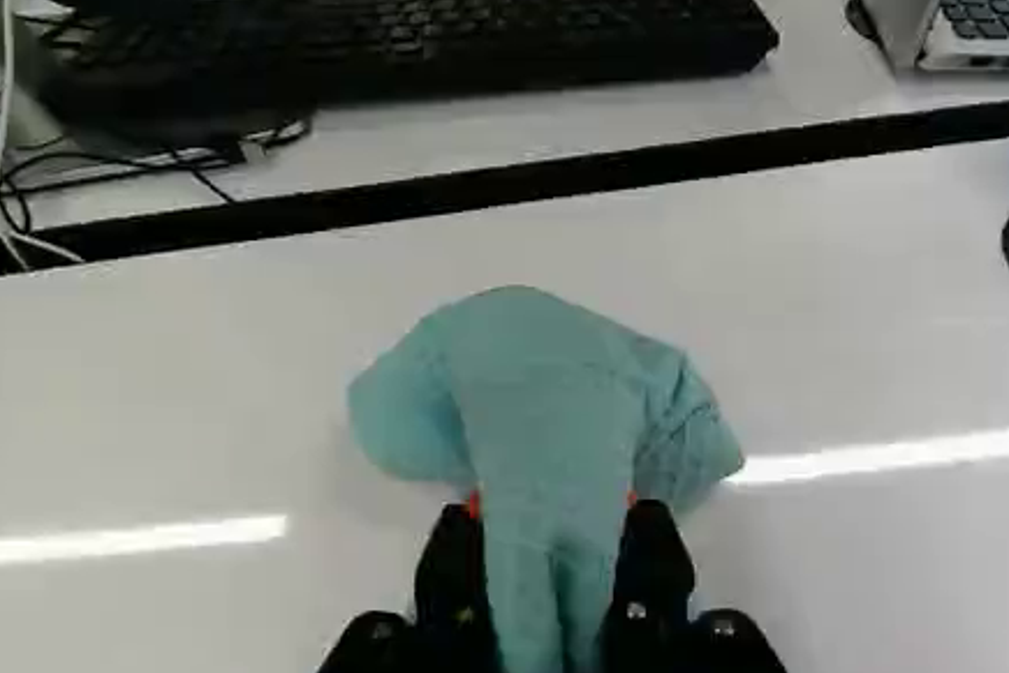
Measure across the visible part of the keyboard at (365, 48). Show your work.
Physical span: about 42.9 cm
Opposite edges: (50, 86), (755, 2)
Apparent span = sqrt((755 - 50)^2 + (86 - 2)^2) = 710 px
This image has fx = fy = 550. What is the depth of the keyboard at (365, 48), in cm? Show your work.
Depth = focal length * physical span / apparent span = 550 * 42.9 / 710 = 33.2 cm
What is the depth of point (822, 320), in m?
0.252
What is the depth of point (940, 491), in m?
0.209
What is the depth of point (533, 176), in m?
0.316
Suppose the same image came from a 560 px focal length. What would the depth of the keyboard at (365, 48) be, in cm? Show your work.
Depth = focal length * physical span / apparent span = 560 * 42.9 / 710 = 33.8 cm
